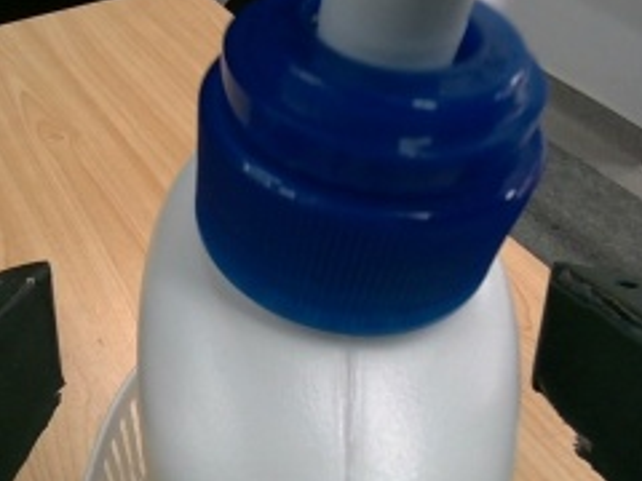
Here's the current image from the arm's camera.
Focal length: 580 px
Point to the bottle, then give the depth in cm.
=> (322, 458), 5.2 cm
Which is at a greater distance from the camera, the blue cap @ (367, 196) or the spot at (156, 126)?
=> spot at (156, 126)
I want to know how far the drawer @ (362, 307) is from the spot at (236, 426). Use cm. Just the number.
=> can't see any drawer
Depth estimate for the spot at (242, 346), please. Use cm. Just the number.
=> 5.4
Tell me how far it is between the spot at (4, 474) and the spot at (434, 380). Use cm. Just the number.
=> 5.7
